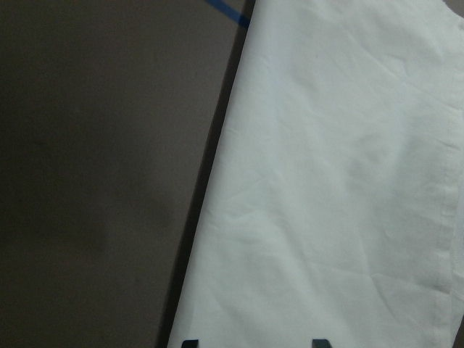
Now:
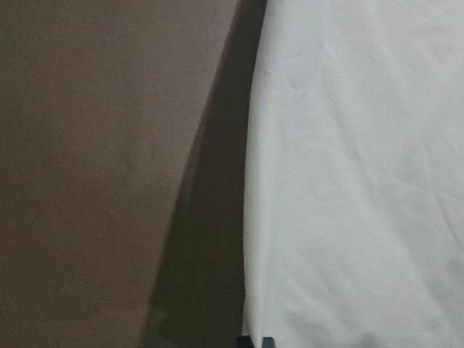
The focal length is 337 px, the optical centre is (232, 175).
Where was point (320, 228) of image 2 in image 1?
[272, 320]
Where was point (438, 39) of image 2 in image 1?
[373, 145]
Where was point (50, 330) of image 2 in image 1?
out of view
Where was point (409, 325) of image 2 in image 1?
out of view
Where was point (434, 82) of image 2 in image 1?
[369, 181]
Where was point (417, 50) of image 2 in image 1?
[353, 158]
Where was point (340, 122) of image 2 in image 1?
[287, 230]
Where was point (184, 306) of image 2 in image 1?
out of view
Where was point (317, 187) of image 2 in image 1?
[269, 286]
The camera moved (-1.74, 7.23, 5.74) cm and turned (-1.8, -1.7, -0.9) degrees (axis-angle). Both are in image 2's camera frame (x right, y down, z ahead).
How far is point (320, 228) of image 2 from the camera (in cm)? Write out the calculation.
Match in image 1: (272, 320)
Lens distortion: small
Without the rotation = (272, 320) rotated by (1.8, 1.7, 0.9) degrees = (279, 309)
Parallax in y = 309 - 228 = 81 px
Pixels from centre = 309 - 175 = 134 px
Depth = (focal length * move down - pixels from centre * move ahead) / parallax = (337 * 7.23 - 134 * 5.74) / 81 = (2436.51 - 769.16) / 81 = 1667.35 / 81 = 20.6 cm
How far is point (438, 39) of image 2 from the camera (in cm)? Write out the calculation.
Match in image 1: (373, 145)
Lens distortion: small
Without the rotation = (373, 145) rotated by (1.8, 1.7, 0.9) degrees = (386, 136)
Parallax in y = 136 - 39 = 97 px
Pixels from centre = 136 - 175 = -39 px
Depth = (focal length * move down - pixels from centre * move ahead) / parallax = (337 * 7.23 - (-39) * 5.74) / 97 = (2436.51 - (-223.86)) / 97 = 2660.37 / 97 = 27.4 cm
